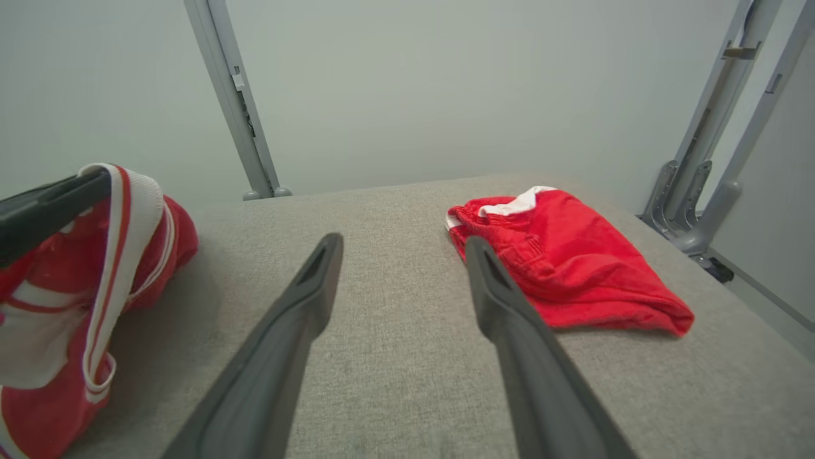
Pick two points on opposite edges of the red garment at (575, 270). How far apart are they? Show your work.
Physical size ~ 17.4 cm
Opposite edges: (482, 198), (650, 329)
Size in pixels = sqrt((650 - 482)**2 + (329 - 198)**2) = 213 px
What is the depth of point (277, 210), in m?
0.40
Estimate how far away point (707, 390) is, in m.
0.19
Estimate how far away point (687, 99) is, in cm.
67.2
